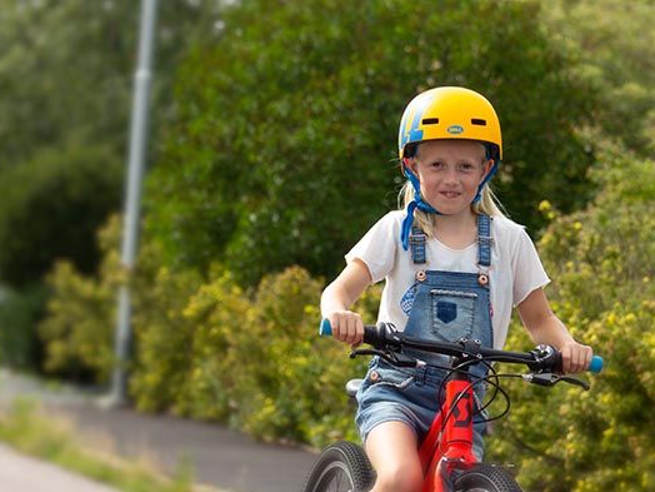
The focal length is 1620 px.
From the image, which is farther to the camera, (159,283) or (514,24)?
(159,283)

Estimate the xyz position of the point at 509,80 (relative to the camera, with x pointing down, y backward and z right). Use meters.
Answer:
(-1.16, -11.43, 1.28)

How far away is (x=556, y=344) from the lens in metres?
5.31

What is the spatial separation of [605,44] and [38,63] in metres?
16.4

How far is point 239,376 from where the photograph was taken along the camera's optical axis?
13.6m

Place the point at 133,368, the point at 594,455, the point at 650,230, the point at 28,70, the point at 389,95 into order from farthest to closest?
the point at 28,70
the point at 133,368
the point at 389,95
the point at 650,230
the point at 594,455

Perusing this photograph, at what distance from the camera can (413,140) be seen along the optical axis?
504cm

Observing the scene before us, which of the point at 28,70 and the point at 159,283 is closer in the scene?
the point at 159,283

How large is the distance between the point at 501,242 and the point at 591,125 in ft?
22.7

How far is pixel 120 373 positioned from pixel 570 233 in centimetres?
913

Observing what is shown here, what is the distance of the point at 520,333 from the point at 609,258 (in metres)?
0.98

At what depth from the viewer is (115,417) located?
16.2m

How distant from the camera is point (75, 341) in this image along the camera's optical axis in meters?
18.8

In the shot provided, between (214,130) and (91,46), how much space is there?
14.2m

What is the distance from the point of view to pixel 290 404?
12507mm

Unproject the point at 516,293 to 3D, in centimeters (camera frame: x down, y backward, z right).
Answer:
(16, -533, 62)

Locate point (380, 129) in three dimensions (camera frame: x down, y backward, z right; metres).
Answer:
(-0.83, -11.54, 0.38)

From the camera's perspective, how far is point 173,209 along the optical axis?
1397 cm

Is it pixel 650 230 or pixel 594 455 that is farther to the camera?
pixel 650 230

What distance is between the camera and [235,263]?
1298cm

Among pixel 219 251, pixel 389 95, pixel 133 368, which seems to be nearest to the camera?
pixel 389 95

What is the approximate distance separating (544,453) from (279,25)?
537cm

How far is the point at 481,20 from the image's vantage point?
11.5 m
